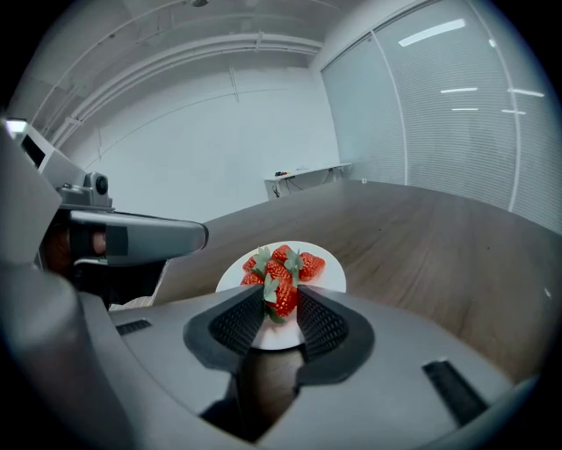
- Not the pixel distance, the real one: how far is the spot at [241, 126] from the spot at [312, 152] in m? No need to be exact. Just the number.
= 1.1
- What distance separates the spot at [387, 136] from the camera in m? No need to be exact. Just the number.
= 1.0
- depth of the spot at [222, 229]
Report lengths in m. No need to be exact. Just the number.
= 0.4
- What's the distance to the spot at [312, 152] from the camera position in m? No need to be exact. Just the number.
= 1.9
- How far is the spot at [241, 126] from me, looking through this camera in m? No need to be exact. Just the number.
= 1.5
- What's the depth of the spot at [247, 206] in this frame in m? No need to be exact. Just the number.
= 1.9
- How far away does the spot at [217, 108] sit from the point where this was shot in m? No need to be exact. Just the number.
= 1.4
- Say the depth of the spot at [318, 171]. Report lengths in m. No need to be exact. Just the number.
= 1.8
